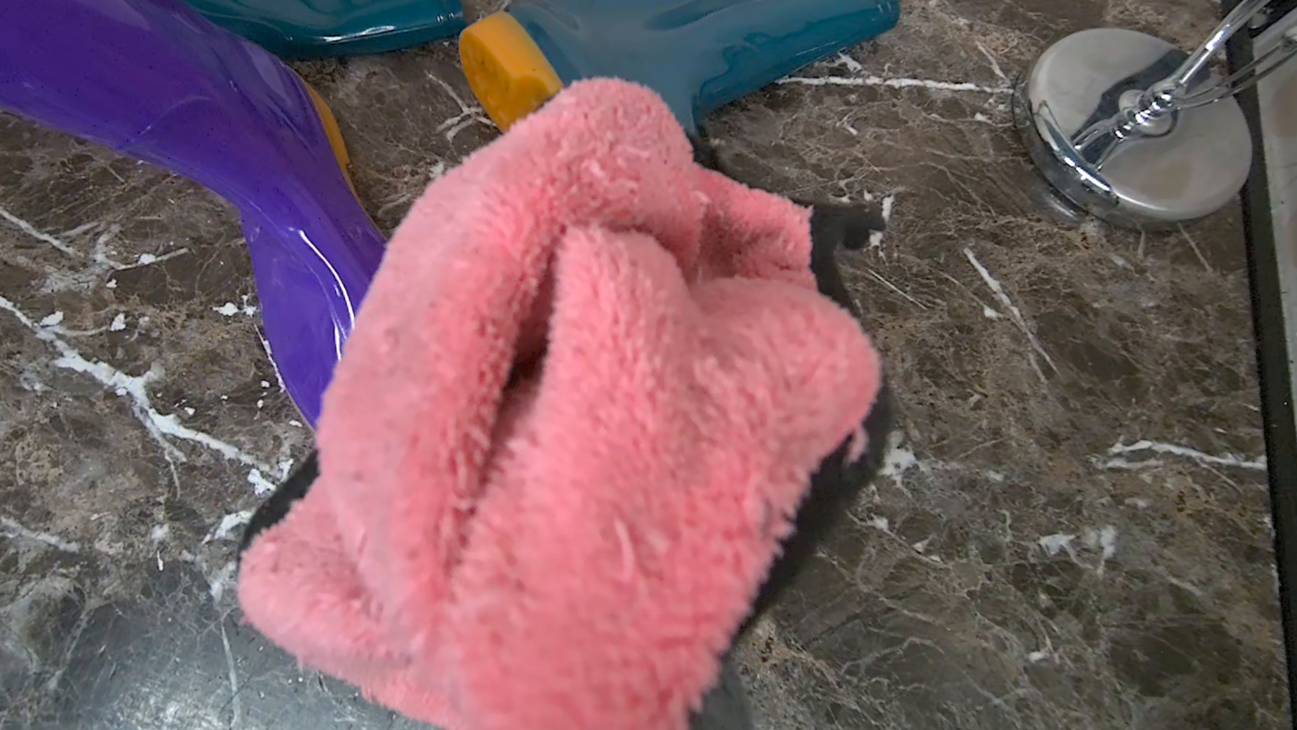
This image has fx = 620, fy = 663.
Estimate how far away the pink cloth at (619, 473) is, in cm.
7.4
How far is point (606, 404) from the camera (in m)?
0.068
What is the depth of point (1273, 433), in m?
0.381
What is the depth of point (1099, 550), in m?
0.338
